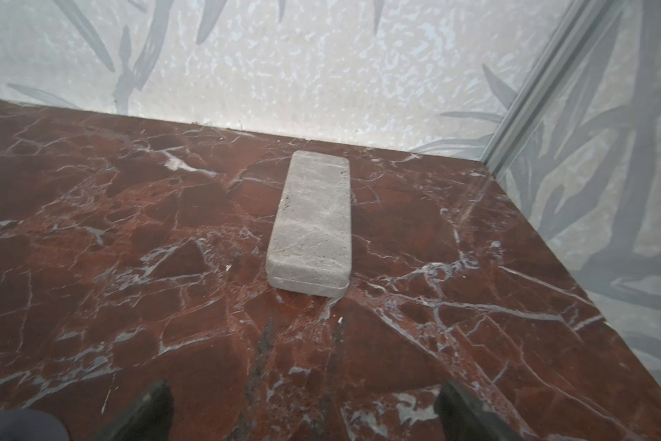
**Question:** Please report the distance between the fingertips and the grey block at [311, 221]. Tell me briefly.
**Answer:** Right now, the grey block at [311, 221] is 14.9 centimeters from the gripper tips.

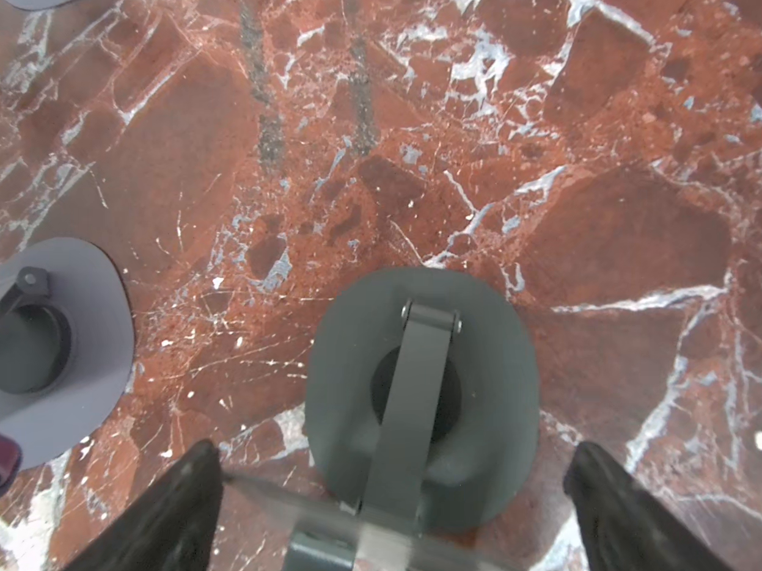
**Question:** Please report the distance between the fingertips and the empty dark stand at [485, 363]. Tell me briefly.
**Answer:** Right now, the empty dark stand at [485, 363] is 6.2 centimeters from the gripper tips.

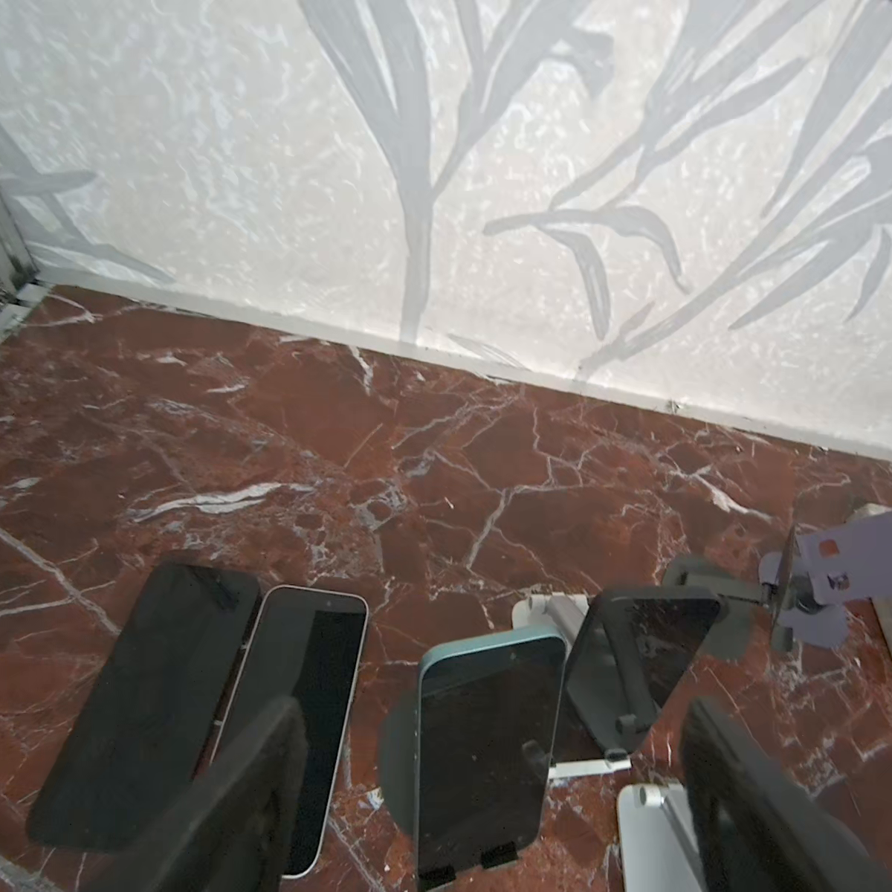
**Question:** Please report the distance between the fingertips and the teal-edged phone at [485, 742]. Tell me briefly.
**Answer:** Right now, the teal-edged phone at [485, 742] is 16.7 centimeters from the gripper tips.

